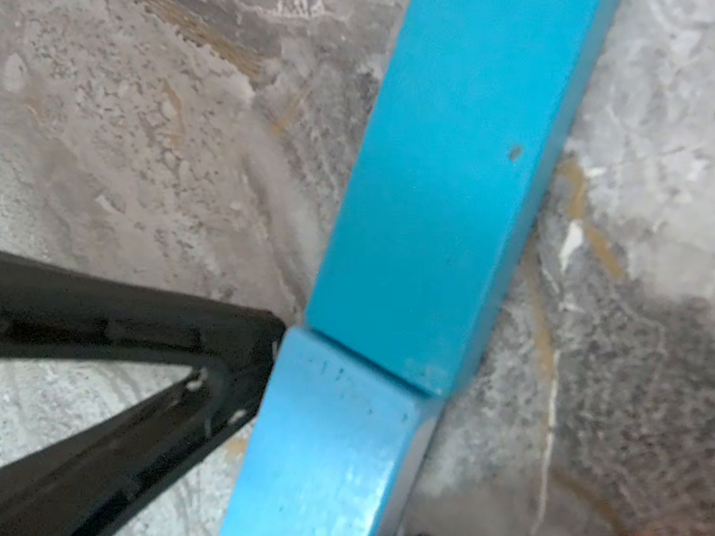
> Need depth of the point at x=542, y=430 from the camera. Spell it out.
nine centimetres
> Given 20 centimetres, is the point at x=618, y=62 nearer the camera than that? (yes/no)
yes
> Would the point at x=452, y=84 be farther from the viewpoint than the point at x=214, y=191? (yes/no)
no
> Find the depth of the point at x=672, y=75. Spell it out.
eight centimetres
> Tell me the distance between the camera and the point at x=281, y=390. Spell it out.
nine centimetres
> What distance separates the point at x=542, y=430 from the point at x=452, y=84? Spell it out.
five centimetres
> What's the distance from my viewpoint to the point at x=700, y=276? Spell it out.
eight centimetres
